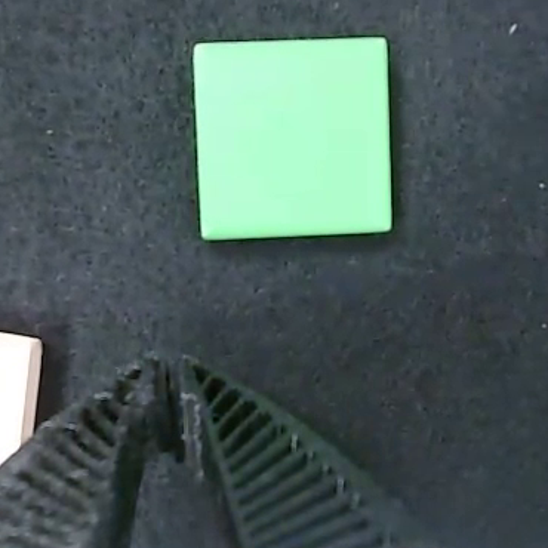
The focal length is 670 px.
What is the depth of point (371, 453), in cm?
13.7
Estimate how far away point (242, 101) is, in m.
0.125
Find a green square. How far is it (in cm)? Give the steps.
Position in the image: (291, 138)
Edges: (289, 40), (296, 236)
Apparent size = sqrt((296 - 289)**2 + (236 - 40)**2) = 196 px
True size ~ 3.6 cm
Distance = focal length * true size / apparent size = 670 * 3.6 / 196 = 12.3 cm
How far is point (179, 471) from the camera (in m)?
0.136
